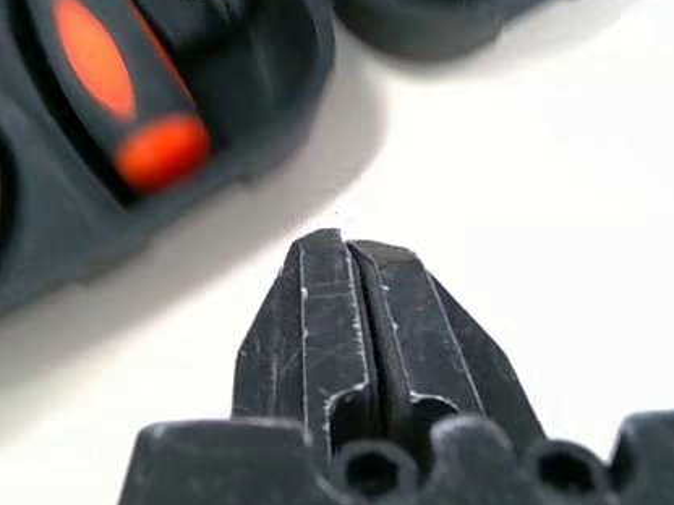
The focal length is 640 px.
**Which is closer to the camera if you compare the spot at (238, 7) and the spot at (8, 288)?**
The spot at (8, 288).

**Which is more close to camera, the spot at (431, 364) or the spot at (8, 38)?**
The spot at (431, 364).

**Now find how far the spot at (238, 7) is from the spot at (460, 256). (in mm) No need to be exact.**
77 millimetres.

**How far do you reckon the spot at (431, 364) is from the spot at (34, 253)? (in mm) No need to be exact.**
91 millimetres.

